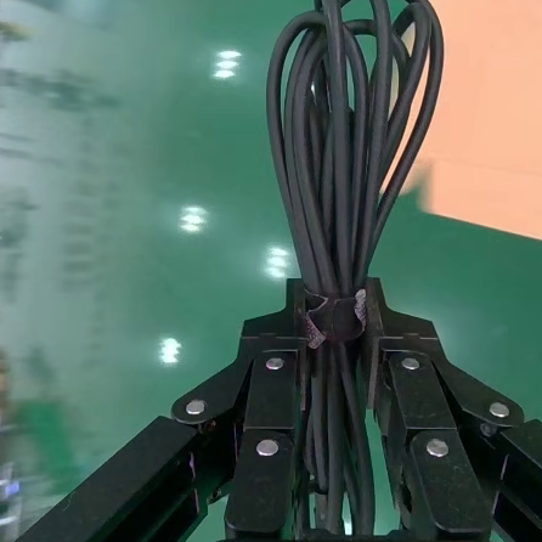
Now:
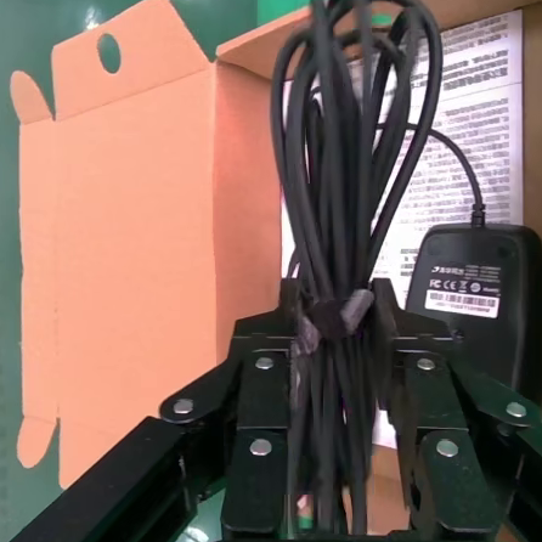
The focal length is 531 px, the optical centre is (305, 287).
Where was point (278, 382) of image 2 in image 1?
on the gripper
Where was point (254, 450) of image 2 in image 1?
on the gripper
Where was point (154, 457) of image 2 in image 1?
on the gripper
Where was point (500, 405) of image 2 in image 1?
on the gripper
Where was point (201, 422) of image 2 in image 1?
on the gripper
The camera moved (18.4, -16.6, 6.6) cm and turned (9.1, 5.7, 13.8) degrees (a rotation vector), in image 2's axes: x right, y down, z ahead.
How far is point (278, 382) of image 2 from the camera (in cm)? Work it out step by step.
Match in image 1: it moves with the camera, so can't triangulate
Depth by eye ~ 11.5 cm
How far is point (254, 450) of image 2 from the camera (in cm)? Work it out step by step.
Match in image 1: it moves with the camera, so can't triangulate
Depth by eye ~ 9.4 cm
